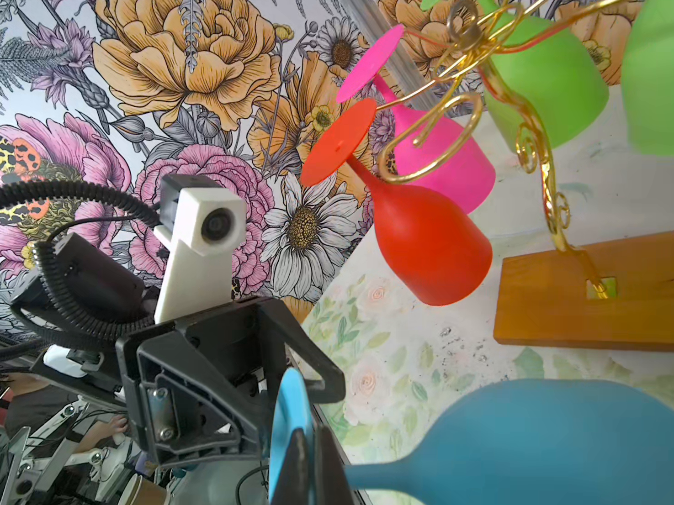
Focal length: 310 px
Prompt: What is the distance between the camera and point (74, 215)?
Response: 584 millimeters

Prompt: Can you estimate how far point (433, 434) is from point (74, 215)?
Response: 747 millimeters

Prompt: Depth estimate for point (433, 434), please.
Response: 129 millimeters

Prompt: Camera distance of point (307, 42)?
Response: 717 millimeters

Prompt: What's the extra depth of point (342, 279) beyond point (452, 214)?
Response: 504 millimeters

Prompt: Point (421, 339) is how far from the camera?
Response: 511 millimeters

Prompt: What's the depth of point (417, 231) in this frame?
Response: 254 millimeters

